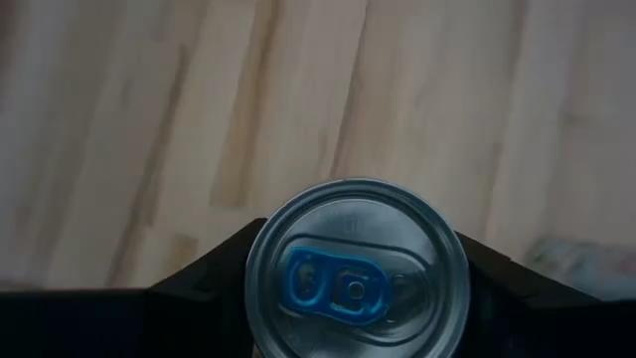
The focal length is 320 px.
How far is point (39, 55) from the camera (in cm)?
27.5
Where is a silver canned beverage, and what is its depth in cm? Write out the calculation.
Pixel: (359, 283)
Edge pixels: (246, 268), (467, 268)
Apparent size = 467 - 246 = 221 px
True size ~ 5.2 cm
Distance = focal length * true size / apparent size = 320 * 5.2 / 221 = 7.5 cm
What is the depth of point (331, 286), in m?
0.072
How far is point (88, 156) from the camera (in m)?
0.271
